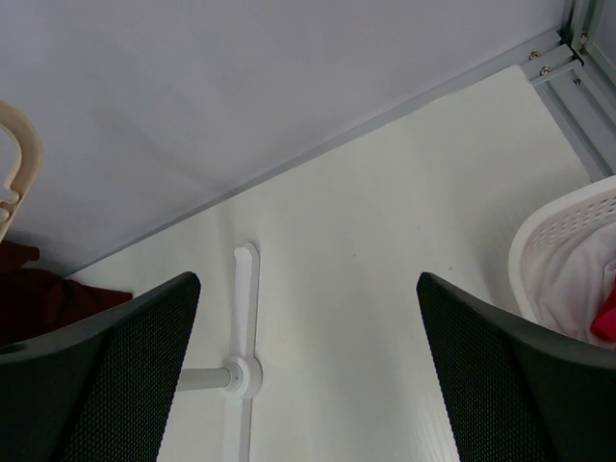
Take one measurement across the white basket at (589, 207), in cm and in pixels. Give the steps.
Physical size ≈ 13.0 cm
Edge pixels: (514, 294), (599, 181)
Size in the image = √((599 − 514)² + (294 − 181)²) = 141 px
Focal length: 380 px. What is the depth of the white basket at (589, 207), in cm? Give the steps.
Depth = focal length × physical size / size in the image = 380 × 13.0 / 141 = 35.0 cm
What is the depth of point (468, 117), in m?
0.499
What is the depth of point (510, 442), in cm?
8.3
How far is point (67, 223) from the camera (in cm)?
62.2
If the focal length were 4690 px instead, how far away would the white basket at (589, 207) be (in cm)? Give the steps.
Depth = focal length × physical size / size in the image = 4690 × 13.0 / 141 = 432.4 cm
